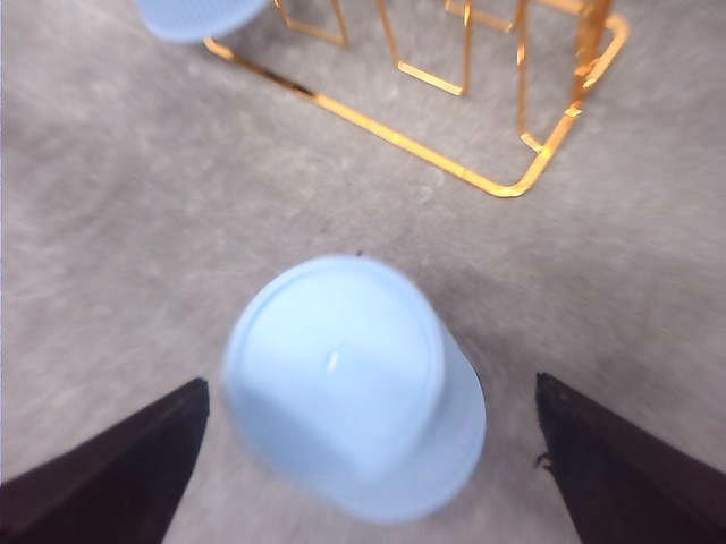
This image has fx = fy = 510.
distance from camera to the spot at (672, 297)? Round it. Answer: about 0.22 meters
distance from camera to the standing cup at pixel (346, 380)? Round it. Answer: about 0.12 meters
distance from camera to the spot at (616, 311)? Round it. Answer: about 0.23 meters
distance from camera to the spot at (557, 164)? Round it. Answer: about 0.26 meters
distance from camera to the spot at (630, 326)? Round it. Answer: about 0.22 meters
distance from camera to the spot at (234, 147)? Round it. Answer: about 0.29 meters
